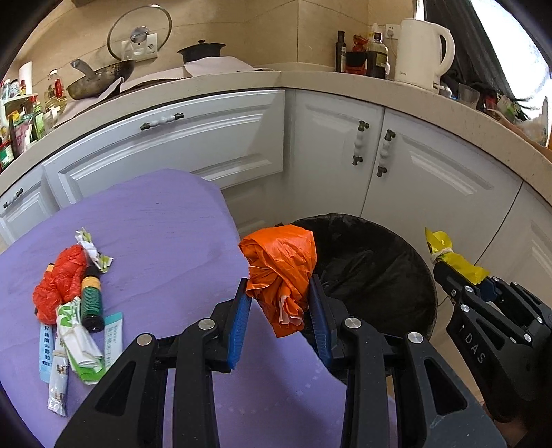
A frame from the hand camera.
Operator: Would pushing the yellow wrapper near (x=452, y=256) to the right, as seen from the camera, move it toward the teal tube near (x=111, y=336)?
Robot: no
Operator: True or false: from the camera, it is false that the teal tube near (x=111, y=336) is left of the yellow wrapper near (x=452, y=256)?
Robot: false
